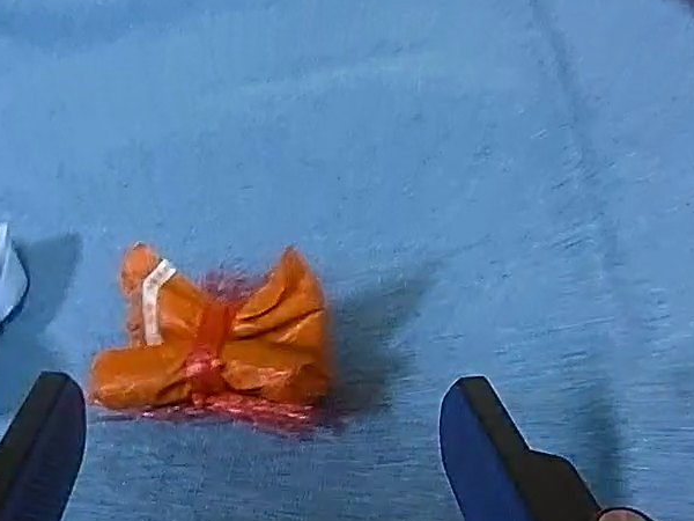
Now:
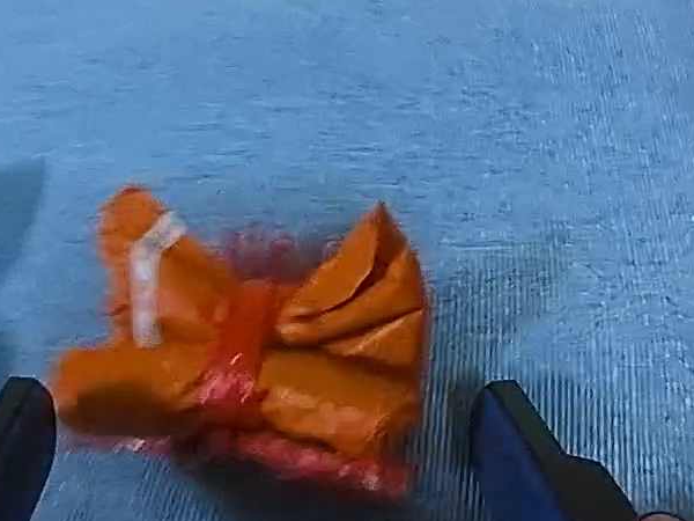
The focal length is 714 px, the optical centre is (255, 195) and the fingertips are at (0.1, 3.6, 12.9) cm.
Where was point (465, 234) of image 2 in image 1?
[369, 266]
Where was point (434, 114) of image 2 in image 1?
[354, 183]
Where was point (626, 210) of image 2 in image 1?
[485, 241]
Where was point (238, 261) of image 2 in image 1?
[211, 289]
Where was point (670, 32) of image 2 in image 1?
[536, 106]
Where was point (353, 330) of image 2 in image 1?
[279, 325]
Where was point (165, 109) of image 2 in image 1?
[164, 190]
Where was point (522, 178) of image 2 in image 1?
[413, 225]
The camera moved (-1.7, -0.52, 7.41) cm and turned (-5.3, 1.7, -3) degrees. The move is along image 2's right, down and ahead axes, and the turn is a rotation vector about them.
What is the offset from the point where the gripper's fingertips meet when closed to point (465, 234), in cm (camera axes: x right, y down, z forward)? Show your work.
Same point in image 1: (369, 266)
Lens distortion: small
Corrected for the turn = (369, 266) rotated by (5.3, -1.7, 3) degrees = (345, 205)
Parallax in x = 345 - 465 = -120 px
Pixels from centre = 345 - 255 = 90 px
Depth = (focal length * move right - pixels from centre * move ahead) / parallax = (714 * (-1.7) - 90 * 7.41) / (-120) = (-1213.8 - 666.9) / (-120) = -1880.7 / (-120) = 15.7 cm
Right of the camera: about 4.8 cm
Down from the camera: about 0.9 cm
Offset = (right, down, depth) - fingertips = (4.8, 0.9, 15.7) - (0.1, 3.6, 12.9) = (4.7, -2.7, 2.8) cm
Between the fingers? no
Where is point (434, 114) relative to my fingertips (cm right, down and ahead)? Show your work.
Same point in image 1: (354, 183)
Lens distortion: small
Corrected for the turn = (354, 183) rotated by (5.3, -1.7, 3) degrees = (335, 122)
Parallax in x = 335 - 434 = -99 px
Pixels from centre = 335 - 255 = 80 px
Depth = (focal length * move right - pixels from centre * move ahead) / parallax = (714 * (-1.7) - 80 * 7.41) / (-99) = (-1213.8 - 592.8) / (-99) = -1806.6 / (-99) = 18.2 cm
Right of the camera = (x - centre x) * depth / focal length = (434 - 255) * 18.2 / 714 = 4.6 cm
Down from the camera = (y - centre y) * depth / focal length = (114 - 195) * 18.2 / 714 = -2.1 cm
Offset = (right, down, depth) - fingertips = (4.6, -2.1, 18.2) - (0.1, 3.6, 12.9) = (4.5, -5.7, 5.3) cm
Between the fingers? no
